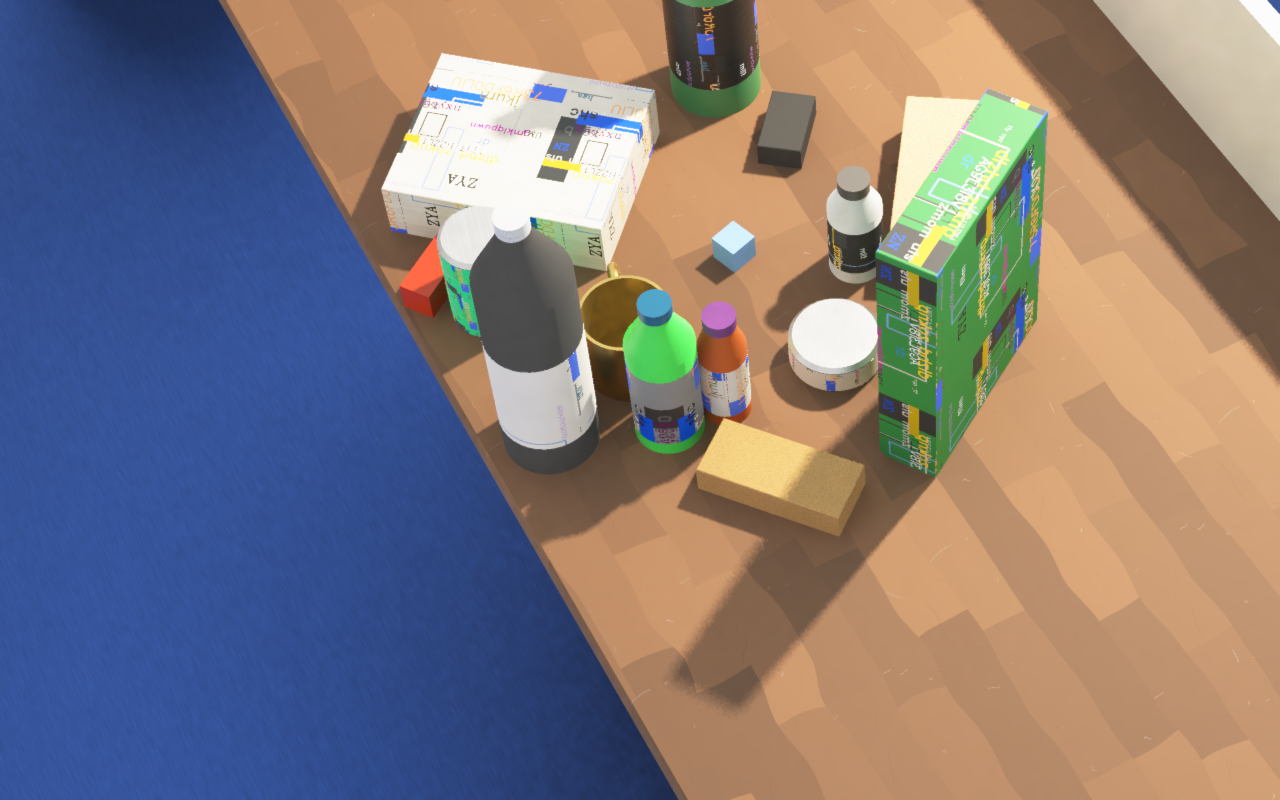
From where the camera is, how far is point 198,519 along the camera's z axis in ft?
11.90

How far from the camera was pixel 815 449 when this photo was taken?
2.45 m

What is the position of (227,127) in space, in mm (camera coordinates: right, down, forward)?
(-591, -390, 4017)

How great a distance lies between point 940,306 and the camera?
2267 mm

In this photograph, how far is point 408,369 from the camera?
374.0 cm

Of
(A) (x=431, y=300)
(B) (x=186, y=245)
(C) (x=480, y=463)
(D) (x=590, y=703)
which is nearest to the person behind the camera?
(A) (x=431, y=300)

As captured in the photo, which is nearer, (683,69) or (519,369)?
(519,369)

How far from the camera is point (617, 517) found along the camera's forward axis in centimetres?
246.4

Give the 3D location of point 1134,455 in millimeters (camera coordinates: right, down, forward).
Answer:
(433, 49, 2457)

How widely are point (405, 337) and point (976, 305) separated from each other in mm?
1535

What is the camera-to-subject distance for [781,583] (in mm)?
2411

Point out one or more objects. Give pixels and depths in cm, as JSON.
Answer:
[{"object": "bottle", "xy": [723, 365], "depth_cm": 243.6}]

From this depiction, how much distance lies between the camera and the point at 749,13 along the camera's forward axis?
2635 millimetres

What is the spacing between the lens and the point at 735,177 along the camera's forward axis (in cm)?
267.7

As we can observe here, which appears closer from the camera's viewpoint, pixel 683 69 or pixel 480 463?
pixel 683 69

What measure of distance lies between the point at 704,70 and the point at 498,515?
1.06 metres

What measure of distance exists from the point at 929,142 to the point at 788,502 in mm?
408

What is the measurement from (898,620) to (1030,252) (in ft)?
1.13
